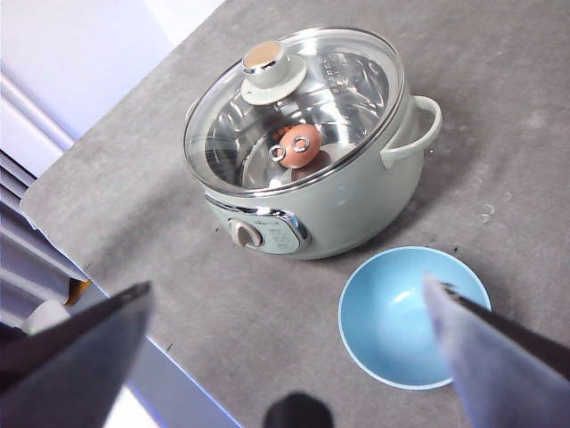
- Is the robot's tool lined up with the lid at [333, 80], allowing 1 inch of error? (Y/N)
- N.
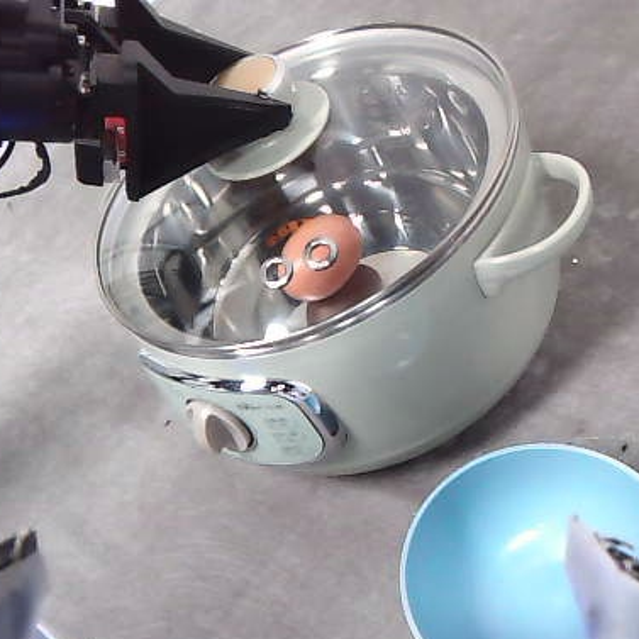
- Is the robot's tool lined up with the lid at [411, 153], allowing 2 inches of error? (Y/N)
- N.
